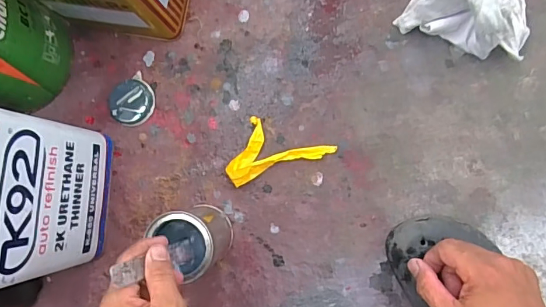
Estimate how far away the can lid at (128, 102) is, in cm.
57.2
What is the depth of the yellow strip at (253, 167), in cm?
53.3
